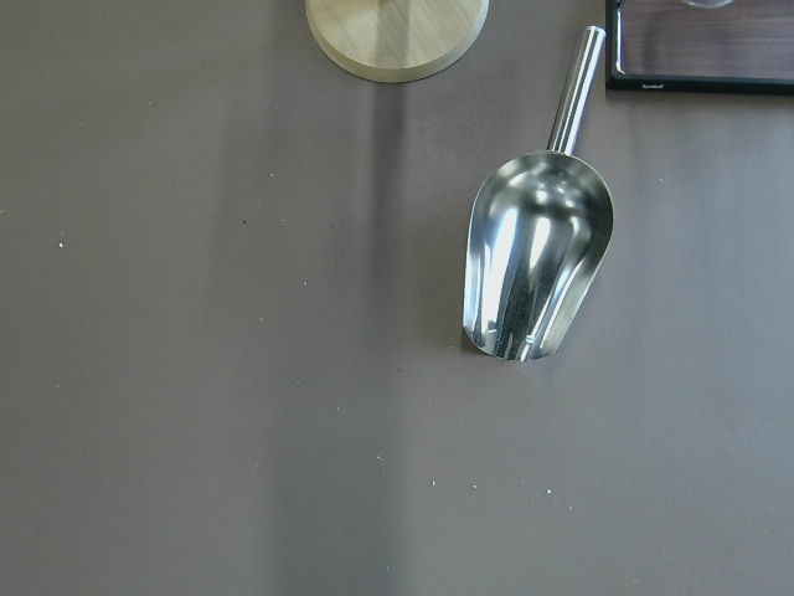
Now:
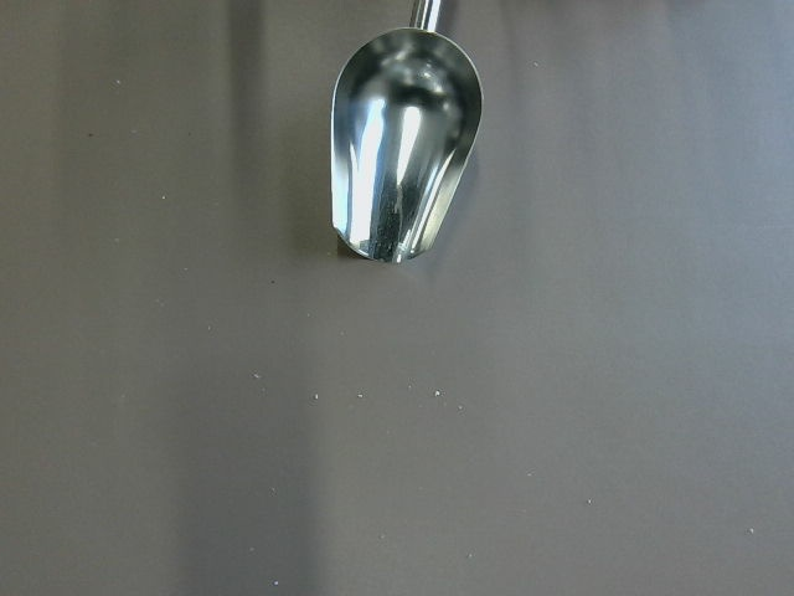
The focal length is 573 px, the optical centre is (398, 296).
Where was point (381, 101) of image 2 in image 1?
[515, 210]
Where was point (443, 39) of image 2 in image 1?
[578, 161]
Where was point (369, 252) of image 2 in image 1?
[494, 351]
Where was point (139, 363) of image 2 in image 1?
[272, 434]
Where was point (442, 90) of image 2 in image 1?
[573, 204]
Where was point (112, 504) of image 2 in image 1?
[238, 566]
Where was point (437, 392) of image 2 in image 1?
[549, 491]
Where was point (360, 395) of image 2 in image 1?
[475, 486]
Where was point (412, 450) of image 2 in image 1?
[522, 545]
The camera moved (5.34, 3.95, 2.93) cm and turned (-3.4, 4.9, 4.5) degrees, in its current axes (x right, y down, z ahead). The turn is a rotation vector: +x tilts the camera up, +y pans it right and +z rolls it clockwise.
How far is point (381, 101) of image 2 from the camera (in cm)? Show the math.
Match in image 1: (515, 210)
Lens distortion: small
With the camera's turn undone = (515, 210) rotated by (3.4, -4.9, -4.5) degrees = (457, 169)
Disparity in x = 457 − 381 = 76 px
Pixels from centre = 457 − 398 = 59 px
Depth = (focal length × move right − pixels from centre × move ahead) ÷ disparity = (573 × 5.34 − 59 × 2.93) ÷ 76 = (3059.82 − 172.87) ÷ 76 = 2886.95 ÷ 76 = 38.0 cm
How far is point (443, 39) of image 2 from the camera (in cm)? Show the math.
Match in image 1: (578, 161)
Lens distortion: small
With the camera's turn undone = (578, 161) rotated by (3.4, -4.9, -4.5) degrees = (516, 116)
Disparity in y = 116 − 39 = 77 px
Pixels from centre = 116 − 296 = -180 px
Depth = (focal length × move down − pixels from centre × move ahead) ÷ disparity = (573 × 3.95 − (-180) × 2.93) ÷ 77 = (2263.35 − (-527.4)) ÷ 77 = 2790.75 ÷ 77 = 36.2 cm
